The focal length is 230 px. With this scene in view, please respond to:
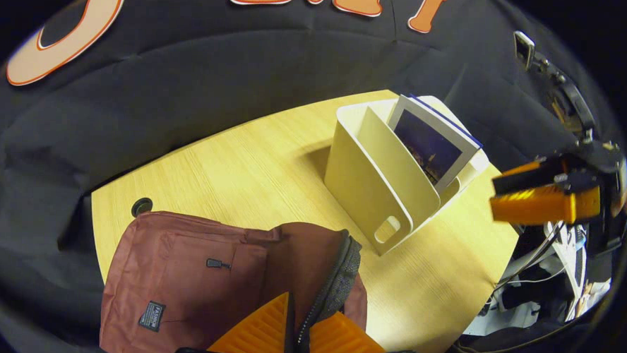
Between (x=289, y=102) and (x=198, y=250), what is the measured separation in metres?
0.510

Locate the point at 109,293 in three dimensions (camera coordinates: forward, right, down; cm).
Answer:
(19.2, -31.3, 19.0)

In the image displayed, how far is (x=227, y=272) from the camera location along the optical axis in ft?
0.912

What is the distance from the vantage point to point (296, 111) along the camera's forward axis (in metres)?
0.679

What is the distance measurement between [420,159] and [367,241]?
0.212 m

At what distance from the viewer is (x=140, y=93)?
0.298 metres

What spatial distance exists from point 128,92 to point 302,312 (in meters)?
0.454

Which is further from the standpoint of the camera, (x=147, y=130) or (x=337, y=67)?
(x=337, y=67)

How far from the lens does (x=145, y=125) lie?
0.364m

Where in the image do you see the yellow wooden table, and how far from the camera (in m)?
[265, 168], 0.506 m

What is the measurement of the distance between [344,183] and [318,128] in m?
0.272

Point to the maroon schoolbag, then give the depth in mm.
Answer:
(181,281), 249 mm

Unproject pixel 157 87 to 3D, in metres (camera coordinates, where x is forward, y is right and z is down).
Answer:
(0.314, -0.276, -0.203)

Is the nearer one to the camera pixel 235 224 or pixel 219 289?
pixel 219 289

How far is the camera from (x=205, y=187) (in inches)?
17.49

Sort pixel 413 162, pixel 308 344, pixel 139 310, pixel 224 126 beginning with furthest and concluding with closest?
pixel 224 126, pixel 413 162, pixel 139 310, pixel 308 344

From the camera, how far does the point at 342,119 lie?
1.291 feet

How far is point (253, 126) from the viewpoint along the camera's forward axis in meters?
0.602

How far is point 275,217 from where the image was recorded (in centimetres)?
42.5
